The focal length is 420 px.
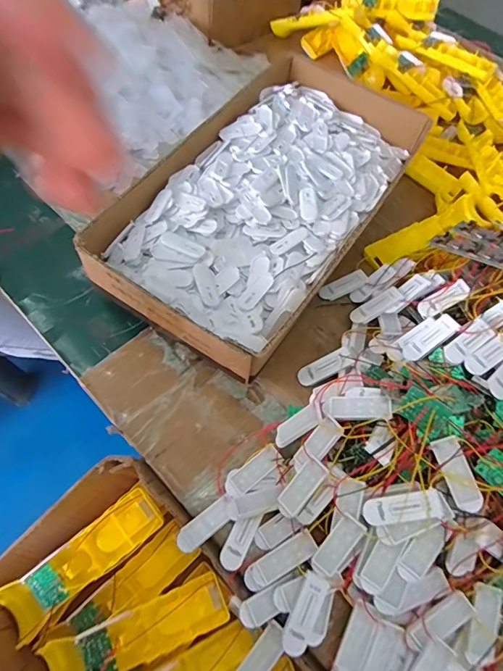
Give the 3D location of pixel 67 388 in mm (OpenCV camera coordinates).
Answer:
(-505, 144, 1156)

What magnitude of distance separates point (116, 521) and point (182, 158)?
1.276ft

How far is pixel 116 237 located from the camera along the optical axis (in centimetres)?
43.6

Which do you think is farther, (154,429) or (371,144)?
(371,144)

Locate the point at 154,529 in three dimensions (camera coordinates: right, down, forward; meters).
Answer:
(-0.091, 0.181, 0.394)

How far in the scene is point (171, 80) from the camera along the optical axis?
23.82 inches

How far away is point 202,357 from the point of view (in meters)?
0.44

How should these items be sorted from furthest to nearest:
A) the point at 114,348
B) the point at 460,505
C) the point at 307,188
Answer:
the point at 307,188 → the point at 114,348 → the point at 460,505

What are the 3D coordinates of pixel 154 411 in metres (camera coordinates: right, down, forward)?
(-0.095, 0.075, 0.415)

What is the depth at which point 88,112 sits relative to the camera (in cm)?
9.8

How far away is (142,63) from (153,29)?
92 mm

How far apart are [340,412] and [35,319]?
33.3 cm

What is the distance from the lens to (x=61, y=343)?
1.456 feet

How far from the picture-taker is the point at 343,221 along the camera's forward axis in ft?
1.58

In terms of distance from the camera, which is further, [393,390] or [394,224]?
[394,224]

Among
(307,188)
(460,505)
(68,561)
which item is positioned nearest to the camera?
(460,505)

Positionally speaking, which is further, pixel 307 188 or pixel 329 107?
pixel 329 107

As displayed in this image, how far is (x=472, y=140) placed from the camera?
1.999ft

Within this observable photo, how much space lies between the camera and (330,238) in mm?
470

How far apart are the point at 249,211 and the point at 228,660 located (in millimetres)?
439

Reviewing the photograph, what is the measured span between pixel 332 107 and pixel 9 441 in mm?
1111

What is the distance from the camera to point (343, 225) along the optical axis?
478 millimetres

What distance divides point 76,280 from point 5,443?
85.8cm
